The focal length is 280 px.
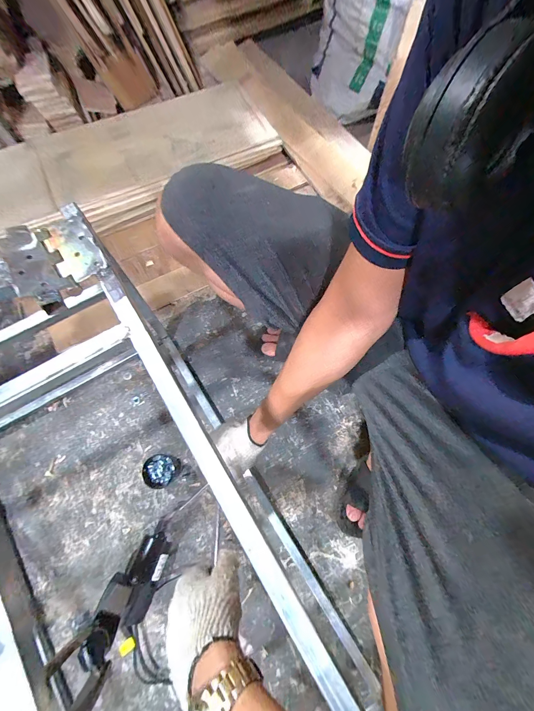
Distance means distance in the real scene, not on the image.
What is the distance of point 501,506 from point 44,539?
71.9 cm

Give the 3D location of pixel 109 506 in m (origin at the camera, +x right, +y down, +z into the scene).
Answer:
(-0.307, 0.295, 0.551)

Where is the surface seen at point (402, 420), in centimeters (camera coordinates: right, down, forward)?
(15.8, 7.6, 32.8)

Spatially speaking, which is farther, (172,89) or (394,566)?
(172,89)

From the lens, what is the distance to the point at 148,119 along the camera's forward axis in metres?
0.716

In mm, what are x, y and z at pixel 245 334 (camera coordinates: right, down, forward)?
(-52, -50, 664)

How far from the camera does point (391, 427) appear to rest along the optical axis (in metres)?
0.327

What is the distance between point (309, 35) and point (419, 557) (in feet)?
4.143

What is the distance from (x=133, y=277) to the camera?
2.226 feet

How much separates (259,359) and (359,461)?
30.8cm

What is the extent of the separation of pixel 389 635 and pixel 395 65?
1.016 metres

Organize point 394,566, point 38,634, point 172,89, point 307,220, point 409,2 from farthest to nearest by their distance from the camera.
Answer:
point 172,89
point 409,2
point 38,634
point 307,220
point 394,566

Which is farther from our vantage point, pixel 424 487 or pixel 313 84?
pixel 313 84

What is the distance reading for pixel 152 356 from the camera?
0.274 metres

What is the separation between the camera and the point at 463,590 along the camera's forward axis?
212mm

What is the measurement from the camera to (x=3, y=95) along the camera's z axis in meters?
0.677

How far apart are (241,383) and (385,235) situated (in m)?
0.458

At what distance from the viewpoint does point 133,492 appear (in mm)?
560

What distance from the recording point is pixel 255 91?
2.728ft

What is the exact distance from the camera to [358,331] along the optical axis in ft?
1.101

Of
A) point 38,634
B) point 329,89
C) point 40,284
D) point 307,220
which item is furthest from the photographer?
point 329,89

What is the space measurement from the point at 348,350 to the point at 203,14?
0.983 m

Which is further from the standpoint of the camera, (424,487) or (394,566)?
(424,487)
